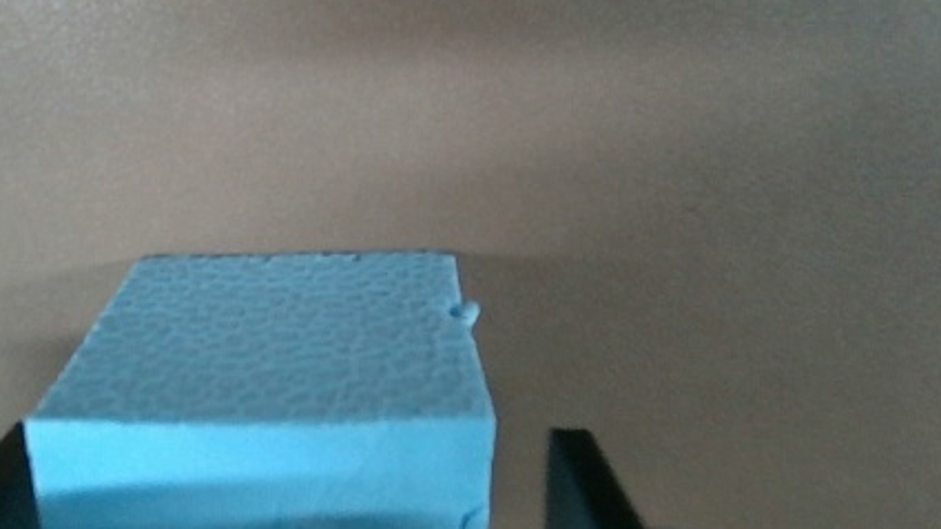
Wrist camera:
How far are the fingers' ends from the blue block at pixel column 264, row 370?
roughly 61 mm
